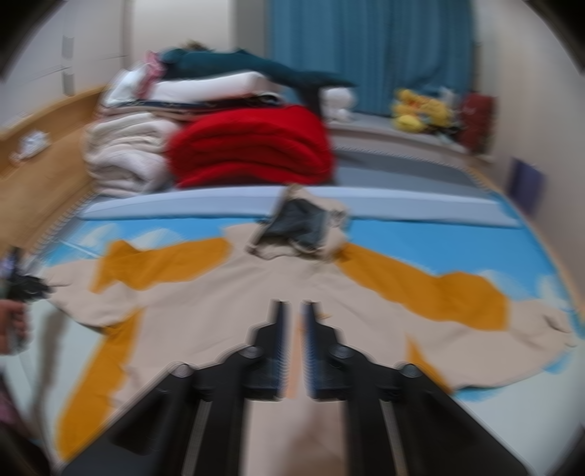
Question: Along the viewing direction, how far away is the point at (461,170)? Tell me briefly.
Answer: 94.5 cm, roughly.

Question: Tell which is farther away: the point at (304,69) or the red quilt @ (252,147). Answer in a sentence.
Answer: The farther one is the point at (304,69).

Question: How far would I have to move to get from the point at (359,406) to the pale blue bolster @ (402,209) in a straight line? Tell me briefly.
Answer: Roughly 64.4 cm.

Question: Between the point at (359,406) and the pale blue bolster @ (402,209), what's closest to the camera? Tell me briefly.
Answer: Going with the point at (359,406).

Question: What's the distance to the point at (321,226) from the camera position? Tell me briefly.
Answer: Approximately 43.9 cm.

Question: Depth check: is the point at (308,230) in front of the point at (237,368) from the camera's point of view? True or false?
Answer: false

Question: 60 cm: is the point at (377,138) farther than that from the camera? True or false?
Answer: true

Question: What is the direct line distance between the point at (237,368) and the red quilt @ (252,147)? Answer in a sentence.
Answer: The distance is about 66.6 cm.

